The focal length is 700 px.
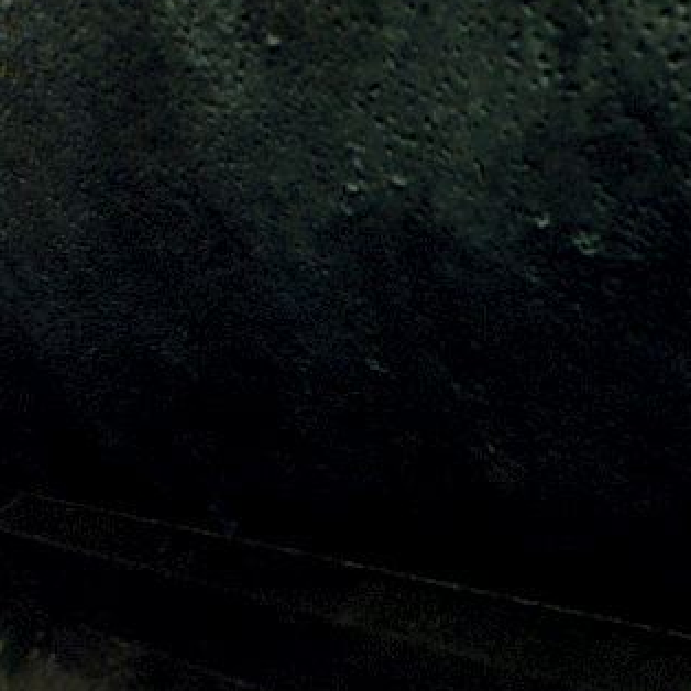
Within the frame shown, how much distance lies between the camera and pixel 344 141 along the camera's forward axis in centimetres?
73

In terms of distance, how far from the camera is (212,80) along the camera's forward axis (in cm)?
78

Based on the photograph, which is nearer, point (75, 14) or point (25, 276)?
point (75, 14)

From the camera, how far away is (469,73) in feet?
2.05

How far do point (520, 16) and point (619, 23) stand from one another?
0.27ft

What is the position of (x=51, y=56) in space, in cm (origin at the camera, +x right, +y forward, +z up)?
(-34, 90, 34)

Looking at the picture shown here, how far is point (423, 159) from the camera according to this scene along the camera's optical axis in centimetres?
69

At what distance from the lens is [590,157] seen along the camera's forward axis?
1.97 feet

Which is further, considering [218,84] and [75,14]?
[75,14]

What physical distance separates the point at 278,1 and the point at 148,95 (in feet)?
0.72

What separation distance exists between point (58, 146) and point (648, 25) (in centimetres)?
74

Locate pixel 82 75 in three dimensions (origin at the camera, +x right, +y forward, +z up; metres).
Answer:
(-0.30, 0.88, 0.31)

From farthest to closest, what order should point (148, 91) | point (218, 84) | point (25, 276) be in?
point (25, 276), point (148, 91), point (218, 84)

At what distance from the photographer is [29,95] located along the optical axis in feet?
3.12

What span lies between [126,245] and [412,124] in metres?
0.48

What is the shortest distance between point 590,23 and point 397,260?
0.30 meters

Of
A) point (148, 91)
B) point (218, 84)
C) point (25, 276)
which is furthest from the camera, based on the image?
point (25, 276)

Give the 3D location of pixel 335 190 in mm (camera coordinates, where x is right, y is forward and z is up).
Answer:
(-5, 764, 162)

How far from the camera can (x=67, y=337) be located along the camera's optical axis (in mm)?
1188

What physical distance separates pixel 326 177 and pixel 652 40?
34 cm

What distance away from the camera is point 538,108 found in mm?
607

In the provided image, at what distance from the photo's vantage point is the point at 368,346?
0.84 m
